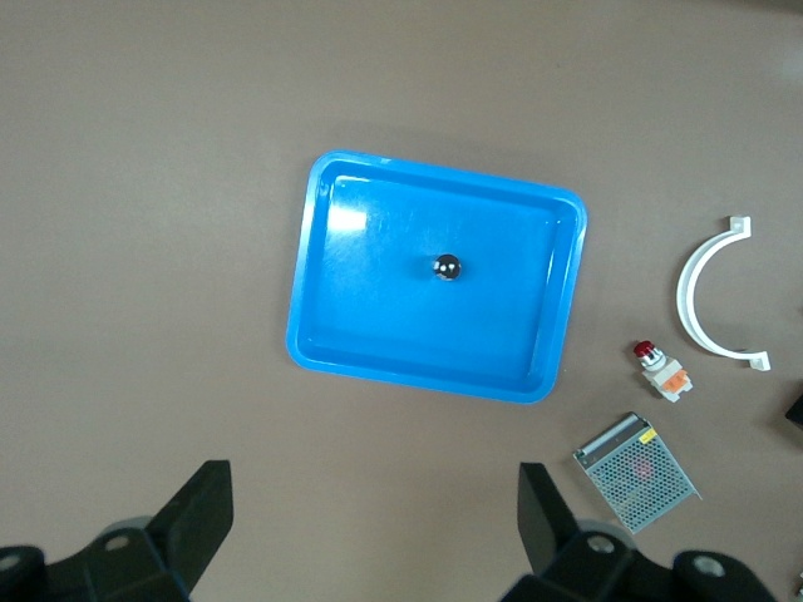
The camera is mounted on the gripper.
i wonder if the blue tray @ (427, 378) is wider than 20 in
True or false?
false
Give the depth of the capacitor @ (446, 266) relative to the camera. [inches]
About 21.9 in.
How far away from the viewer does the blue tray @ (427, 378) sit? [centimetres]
I'd estimate 59.6 cm.
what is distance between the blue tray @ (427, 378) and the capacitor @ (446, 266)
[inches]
Straight line: 5.5 in.
